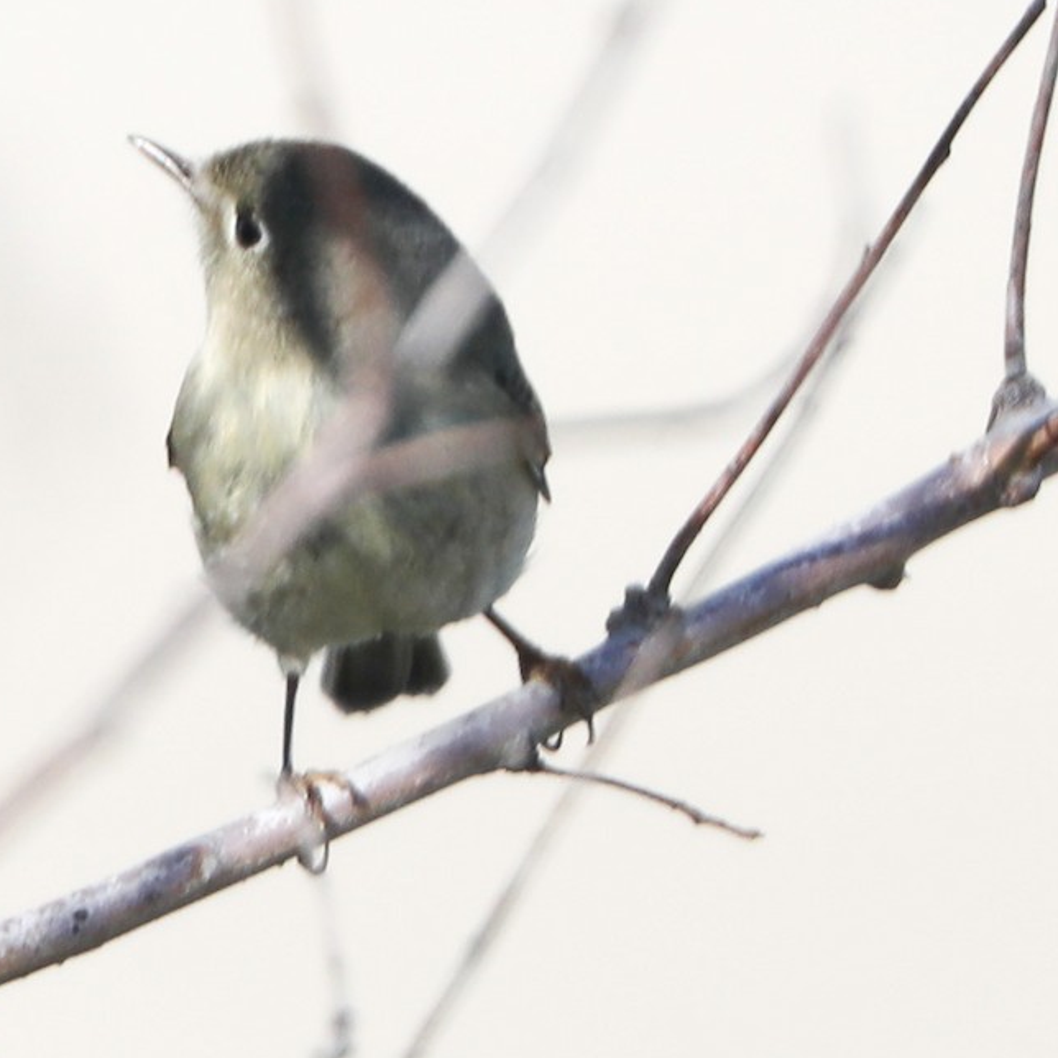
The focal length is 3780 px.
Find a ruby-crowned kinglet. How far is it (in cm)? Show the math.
Pixel: (321, 362)
Edge pixels: (296, 143), (409, 694)
Apparent span = sqrt((409 - 296)^2 + (694 - 143)^2) = 562 px
Actual span ≈ 7.5 cm
Depth = focal length * actual span / apparent span = 3780 * 7.5 / 562 = 50.4 cm
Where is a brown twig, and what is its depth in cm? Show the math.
Pixel: (646, 795)
Edge pixels: (536, 759), (759, 835)
Apparent span = sqrt((759 - 536)^2 + (835 - 759)^2) = 236 px
Actual span ≈ 2.5 cm
Depth = focal length * actual span / apparent span = 3780 * 2.5 / 236 = 40.0 cm
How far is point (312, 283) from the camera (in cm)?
50.7
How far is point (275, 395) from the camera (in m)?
0.509
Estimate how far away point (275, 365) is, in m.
0.510
